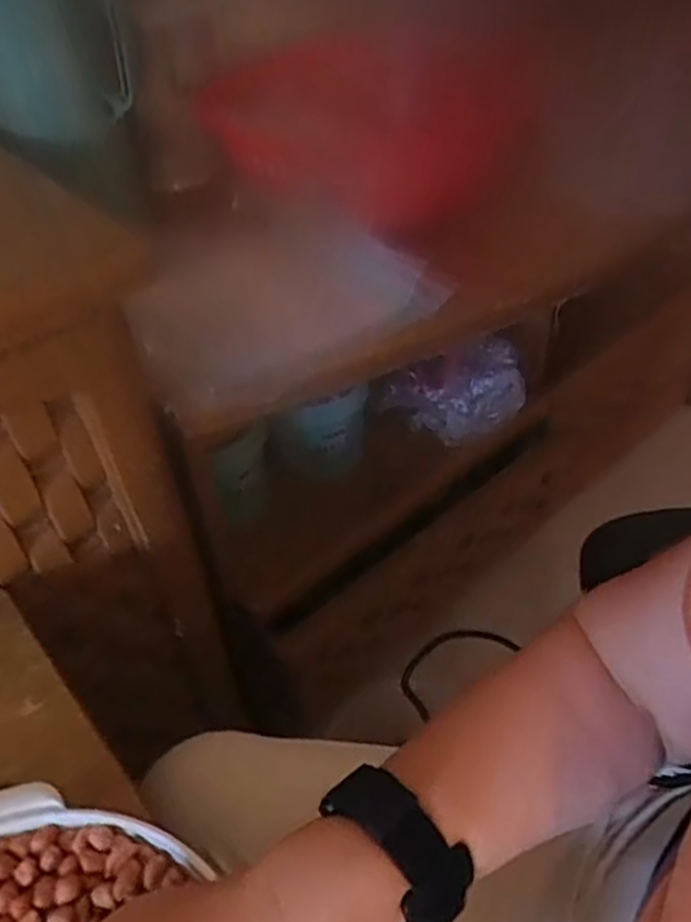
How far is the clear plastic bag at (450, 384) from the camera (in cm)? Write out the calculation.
Edge pixels: (376, 408), (518, 354)
Physical span ~ 18.4 cm
Apparent span = sqrt((518 - 376)**2 + (408 - 354)**2) = 152 px
Focal length ~ 700 px
Depth = focal length * physical span / apparent span = 700 * 18.4 / 152 = 84.7 cm
